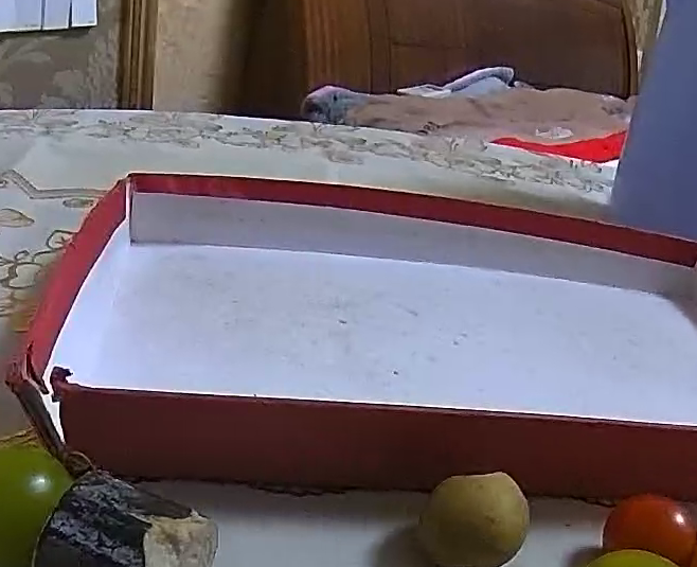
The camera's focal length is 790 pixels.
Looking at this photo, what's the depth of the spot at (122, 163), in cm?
Roughly 50.3 cm
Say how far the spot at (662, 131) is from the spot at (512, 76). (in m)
Roughly 1.375 m
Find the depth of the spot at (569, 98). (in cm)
Roughly 184.0 cm
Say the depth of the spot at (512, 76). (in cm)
Roughly 181.9 cm
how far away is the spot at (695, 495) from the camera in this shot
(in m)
Roughly 0.241 m
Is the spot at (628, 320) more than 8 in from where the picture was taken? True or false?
True
